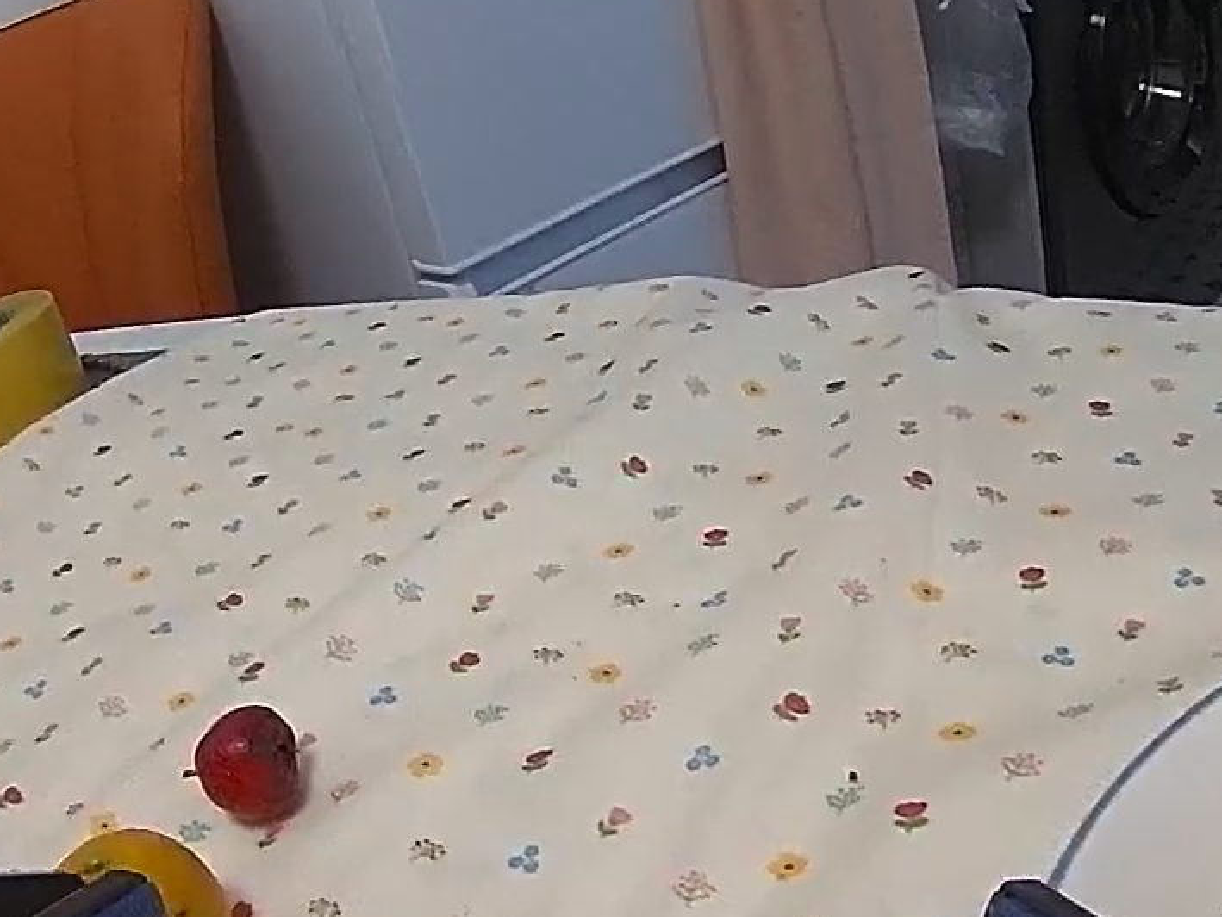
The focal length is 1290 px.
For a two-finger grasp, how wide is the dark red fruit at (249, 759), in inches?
Close to 0.9 in.
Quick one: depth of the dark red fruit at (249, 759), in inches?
That's 10.7 in.
